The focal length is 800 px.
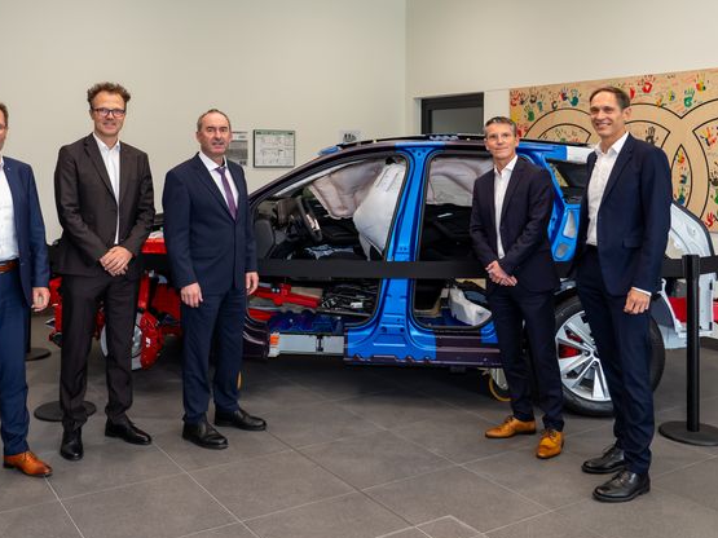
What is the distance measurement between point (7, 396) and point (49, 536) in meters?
0.77

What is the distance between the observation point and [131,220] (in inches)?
148

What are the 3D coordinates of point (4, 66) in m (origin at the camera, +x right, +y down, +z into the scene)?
(-3.07, -1.76, 6.98)

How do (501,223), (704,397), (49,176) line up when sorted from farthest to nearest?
(49,176) > (704,397) > (501,223)

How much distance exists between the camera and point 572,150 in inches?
166

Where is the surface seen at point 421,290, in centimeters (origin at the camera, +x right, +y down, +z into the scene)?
(35, 12, 449)

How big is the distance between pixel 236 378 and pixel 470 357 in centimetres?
123

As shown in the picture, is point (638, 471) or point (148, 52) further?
point (148, 52)

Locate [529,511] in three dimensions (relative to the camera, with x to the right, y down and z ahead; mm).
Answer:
(677, 960, 3145)

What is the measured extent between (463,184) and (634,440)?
5.60 feet

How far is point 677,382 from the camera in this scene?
4972 mm

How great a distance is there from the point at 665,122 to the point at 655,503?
3.82m

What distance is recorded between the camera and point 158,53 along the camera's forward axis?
768 centimetres

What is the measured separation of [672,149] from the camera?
242 inches

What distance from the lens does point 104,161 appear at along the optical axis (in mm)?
3664

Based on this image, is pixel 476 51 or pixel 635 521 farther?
pixel 476 51

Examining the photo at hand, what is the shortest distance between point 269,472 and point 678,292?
235 centimetres

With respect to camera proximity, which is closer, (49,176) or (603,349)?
(603,349)

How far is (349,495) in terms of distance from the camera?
3316 millimetres

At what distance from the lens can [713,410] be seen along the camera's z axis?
4445mm

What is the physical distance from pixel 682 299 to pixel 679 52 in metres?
2.64

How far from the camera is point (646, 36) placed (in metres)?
6.28

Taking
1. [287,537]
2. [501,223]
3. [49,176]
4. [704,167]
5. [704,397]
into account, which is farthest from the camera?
[49,176]
